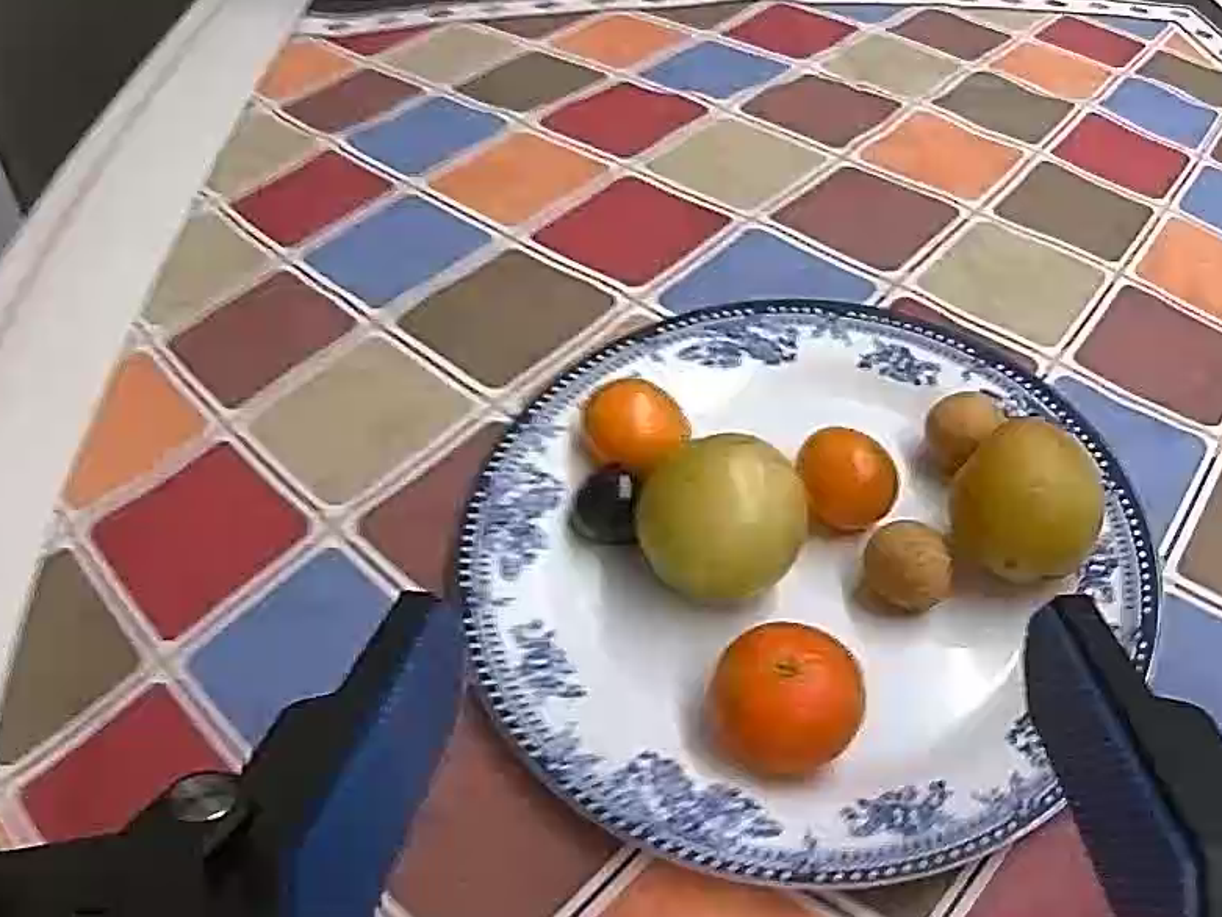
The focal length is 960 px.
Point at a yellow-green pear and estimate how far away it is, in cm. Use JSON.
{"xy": [1027, 499], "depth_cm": 27.0}
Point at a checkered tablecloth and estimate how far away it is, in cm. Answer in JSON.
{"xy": [911, 186], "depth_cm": 46.7}
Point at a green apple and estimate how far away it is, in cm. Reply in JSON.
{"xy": [718, 517], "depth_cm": 26.2}
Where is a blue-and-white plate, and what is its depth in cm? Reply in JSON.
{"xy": [596, 704], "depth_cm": 25.3}
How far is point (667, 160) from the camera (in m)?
0.477
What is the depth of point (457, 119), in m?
0.505
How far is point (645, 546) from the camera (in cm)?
27.1
